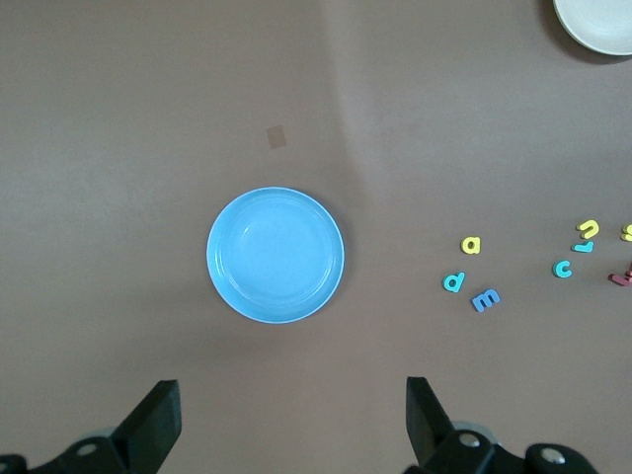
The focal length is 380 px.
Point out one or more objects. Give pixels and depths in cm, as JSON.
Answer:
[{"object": "blue plate", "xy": [275, 255], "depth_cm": 56.9}]

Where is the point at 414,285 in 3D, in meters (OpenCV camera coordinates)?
(0.143, 0.067, 0.574)

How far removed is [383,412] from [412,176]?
366mm

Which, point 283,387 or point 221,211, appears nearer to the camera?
point 221,211

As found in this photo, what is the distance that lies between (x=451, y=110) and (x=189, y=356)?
0.541 meters

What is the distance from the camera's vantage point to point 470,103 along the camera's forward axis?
544mm

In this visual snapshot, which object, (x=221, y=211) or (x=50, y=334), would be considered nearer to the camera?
(x=221, y=211)

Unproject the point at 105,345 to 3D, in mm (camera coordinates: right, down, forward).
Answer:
(-336, 163, 597)

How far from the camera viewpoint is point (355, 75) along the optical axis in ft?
1.786

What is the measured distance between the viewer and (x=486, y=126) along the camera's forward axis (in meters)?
0.547

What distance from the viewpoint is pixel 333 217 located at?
56.7 cm

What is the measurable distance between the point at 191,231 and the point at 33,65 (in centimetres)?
33.0

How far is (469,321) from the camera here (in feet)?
1.896

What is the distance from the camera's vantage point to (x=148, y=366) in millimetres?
599

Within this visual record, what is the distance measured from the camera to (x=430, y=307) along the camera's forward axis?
0.577 m

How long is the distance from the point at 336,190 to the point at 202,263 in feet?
0.750

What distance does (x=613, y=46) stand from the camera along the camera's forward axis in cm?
52.2
